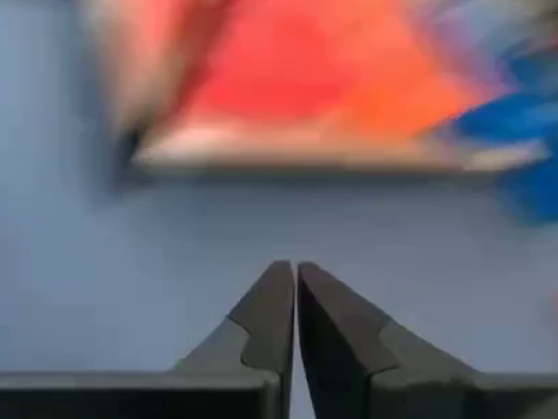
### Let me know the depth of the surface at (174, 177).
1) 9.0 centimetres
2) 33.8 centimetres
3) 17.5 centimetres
2

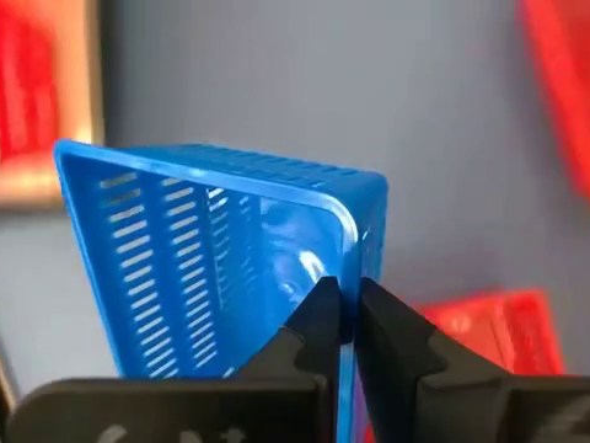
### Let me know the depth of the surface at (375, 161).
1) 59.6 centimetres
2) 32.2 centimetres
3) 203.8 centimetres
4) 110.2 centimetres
2

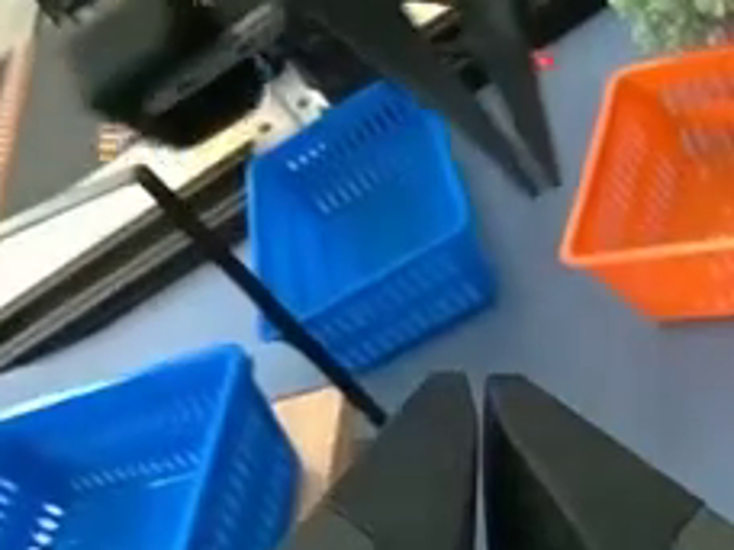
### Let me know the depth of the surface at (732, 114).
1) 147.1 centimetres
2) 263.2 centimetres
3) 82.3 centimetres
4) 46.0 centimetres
4

